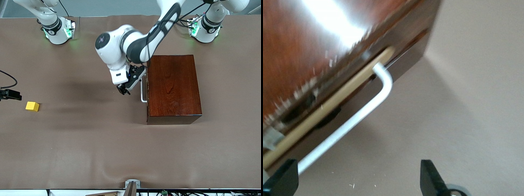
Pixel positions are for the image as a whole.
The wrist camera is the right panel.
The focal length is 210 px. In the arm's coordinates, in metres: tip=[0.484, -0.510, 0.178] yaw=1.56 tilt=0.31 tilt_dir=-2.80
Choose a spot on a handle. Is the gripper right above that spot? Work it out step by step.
Handle: at (353, 121)
Spot straight below the gripper: (379, 151)
Gap right in the picture ≈ -0.010 m
Gap up in the picture ≈ 0.040 m
Picture right, in the arm's axes = (cos(yaw), sin(yaw)) = (cos(1.56), sin(1.56)) = (0.011, 1.000)
Picture up, in the arm's axes = (-sin(yaw), cos(yaw)) = (-1.000, 0.011)
Move = gap right × picture right + gap up × picture up = -0.010 × (0.011, 1.000) + 0.040 × (-1.000, 0.011) = (-0.040, -0.010) m
Goal = tip + move = (0.484, -0.510) + (-0.040, -0.010) = (0.444, -0.520) m
Length of the move = √((-0.040)² + (-0.010)²) = 0.041 m
Lined up (within 0.02 m)? 0.041 ≥ 0.02, so no
